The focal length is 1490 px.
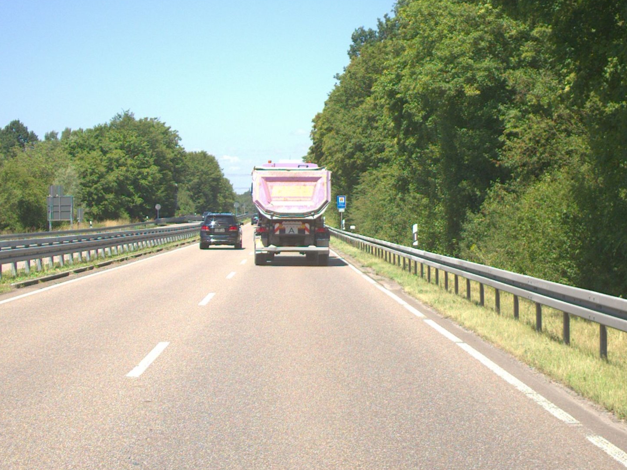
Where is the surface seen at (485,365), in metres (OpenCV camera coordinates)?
(1.84, 1.38, 15.91)

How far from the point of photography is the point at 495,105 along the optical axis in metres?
47.7

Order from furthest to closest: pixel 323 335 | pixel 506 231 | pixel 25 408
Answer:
pixel 506 231 > pixel 323 335 > pixel 25 408

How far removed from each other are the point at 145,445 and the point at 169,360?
19.6 feet

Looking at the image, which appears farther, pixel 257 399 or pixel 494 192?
pixel 494 192

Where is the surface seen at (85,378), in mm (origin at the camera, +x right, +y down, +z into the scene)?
(-2207, 1381, 14387)

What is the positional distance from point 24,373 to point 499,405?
4.96 metres

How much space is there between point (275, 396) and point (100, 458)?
145 inches

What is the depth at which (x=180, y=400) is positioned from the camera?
1267cm

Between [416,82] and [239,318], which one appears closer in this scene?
[239,318]

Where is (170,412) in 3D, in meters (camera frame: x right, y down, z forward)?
(-1.14, 1.40, 11.82)

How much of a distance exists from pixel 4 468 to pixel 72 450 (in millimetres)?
784

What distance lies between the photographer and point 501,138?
4730 cm

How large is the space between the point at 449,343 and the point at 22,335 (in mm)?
5612

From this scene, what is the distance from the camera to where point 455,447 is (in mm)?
10175

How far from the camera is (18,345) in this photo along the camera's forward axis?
1808 centimetres

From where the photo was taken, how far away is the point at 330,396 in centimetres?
1303

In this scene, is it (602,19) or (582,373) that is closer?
(582,373)

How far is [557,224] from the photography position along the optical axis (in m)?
34.4

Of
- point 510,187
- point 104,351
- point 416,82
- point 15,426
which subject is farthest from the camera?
point 416,82

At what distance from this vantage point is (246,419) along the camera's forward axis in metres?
11.6

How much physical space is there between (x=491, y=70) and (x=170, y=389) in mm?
34141

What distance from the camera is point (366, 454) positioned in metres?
9.83
